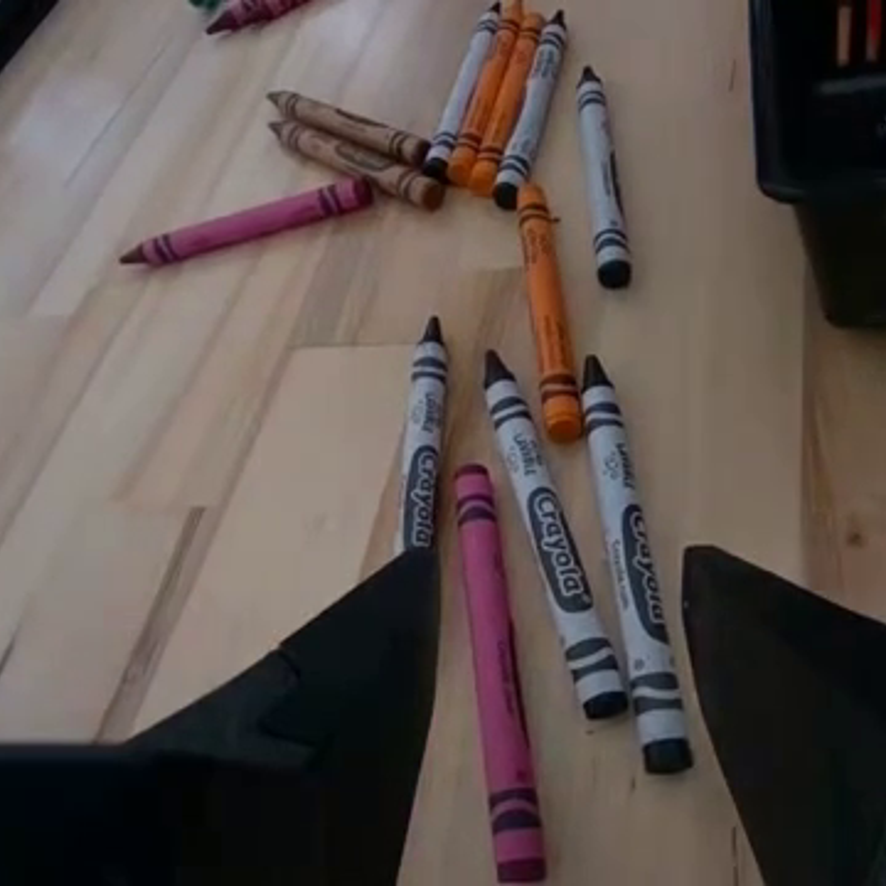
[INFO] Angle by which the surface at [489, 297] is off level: 0 degrees
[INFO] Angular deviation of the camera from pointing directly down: 39 degrees
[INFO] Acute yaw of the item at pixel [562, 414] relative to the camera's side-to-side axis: 88 degrees
